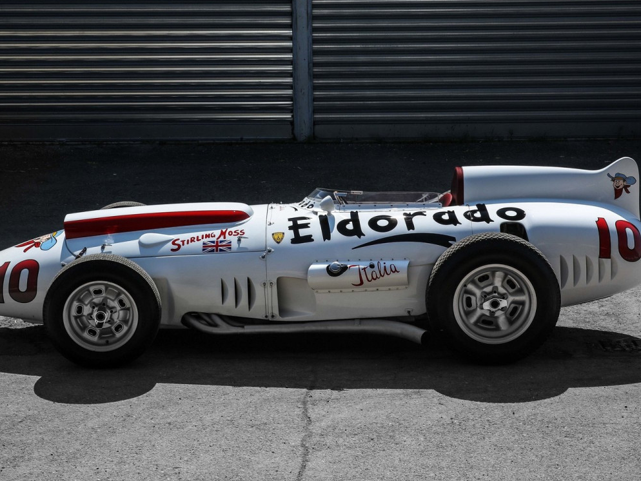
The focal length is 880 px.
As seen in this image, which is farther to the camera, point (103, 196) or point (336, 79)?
point (336, 79)

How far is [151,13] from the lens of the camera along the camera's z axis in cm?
1152

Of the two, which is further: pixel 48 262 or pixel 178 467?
pixel 48 262

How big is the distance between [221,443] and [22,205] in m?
5.67

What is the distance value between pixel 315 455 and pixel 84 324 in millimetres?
1735

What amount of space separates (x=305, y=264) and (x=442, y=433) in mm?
1392

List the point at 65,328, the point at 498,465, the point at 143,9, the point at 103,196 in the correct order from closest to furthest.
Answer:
the point at 498,465 < the point at 65,328 < the point at 103,196 < the point at 143,9

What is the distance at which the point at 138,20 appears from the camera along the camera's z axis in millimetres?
11520

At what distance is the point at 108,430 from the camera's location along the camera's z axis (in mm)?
4483

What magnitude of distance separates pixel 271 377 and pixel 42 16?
8119 mm

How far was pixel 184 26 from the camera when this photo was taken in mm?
11568

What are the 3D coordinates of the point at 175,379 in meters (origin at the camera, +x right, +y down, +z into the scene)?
(-0.85, 0.81, 5.11)

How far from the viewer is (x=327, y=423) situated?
14.9 ft

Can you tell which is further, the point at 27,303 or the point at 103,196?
the point at 103,196

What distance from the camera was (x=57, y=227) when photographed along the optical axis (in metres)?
8.32

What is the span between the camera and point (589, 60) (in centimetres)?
1172

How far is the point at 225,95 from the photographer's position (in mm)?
11672

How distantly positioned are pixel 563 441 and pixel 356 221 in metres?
1.84

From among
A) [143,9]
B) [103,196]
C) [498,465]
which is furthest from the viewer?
[143,9]

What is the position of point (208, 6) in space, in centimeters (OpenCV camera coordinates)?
(-147, -308, 1153)

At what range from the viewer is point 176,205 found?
571cm

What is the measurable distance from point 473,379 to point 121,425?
1.98m

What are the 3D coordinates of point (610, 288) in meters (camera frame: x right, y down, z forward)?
(1.79, 0.30, 5.44)
